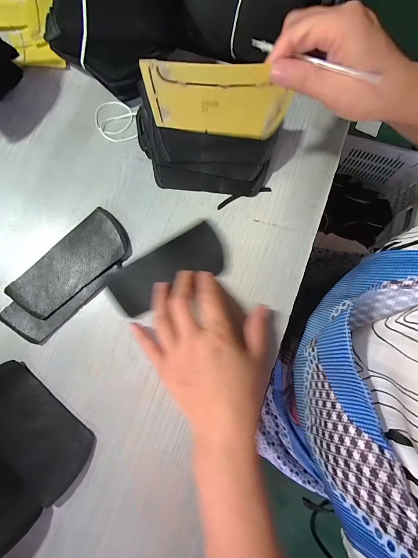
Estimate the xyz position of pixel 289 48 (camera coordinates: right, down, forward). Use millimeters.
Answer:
(70, -199, 211)

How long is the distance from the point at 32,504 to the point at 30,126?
1.441 feet

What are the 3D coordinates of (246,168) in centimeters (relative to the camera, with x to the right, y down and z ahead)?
(4.7, -13.6, 30.3)

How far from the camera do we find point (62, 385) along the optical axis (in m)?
0.268

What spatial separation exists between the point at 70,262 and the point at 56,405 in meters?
0.158

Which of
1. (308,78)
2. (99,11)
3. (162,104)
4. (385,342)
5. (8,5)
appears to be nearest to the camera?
(385,342)

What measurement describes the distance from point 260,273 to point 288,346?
0.137 m

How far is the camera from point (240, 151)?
0.299 meters

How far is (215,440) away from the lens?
20.1 cm

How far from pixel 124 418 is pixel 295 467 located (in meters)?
0.307

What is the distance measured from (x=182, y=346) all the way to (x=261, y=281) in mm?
119

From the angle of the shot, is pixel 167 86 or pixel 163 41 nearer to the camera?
pixel 167 86

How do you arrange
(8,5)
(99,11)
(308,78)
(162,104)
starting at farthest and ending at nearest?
(8,5), (99,11), (162,104), (308,78)

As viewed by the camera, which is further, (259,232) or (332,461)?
(259,232)

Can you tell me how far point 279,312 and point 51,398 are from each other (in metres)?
0.266

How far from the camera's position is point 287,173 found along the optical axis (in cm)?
31.3

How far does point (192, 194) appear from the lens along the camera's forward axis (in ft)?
1.016

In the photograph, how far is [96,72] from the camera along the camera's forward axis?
12.53 inches

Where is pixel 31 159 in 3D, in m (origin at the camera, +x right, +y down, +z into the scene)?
(-0.234, -0.158, 0.324)

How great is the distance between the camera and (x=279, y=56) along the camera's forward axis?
8.56 inches

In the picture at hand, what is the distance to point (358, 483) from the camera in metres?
0.175

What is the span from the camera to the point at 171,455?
0.252 m
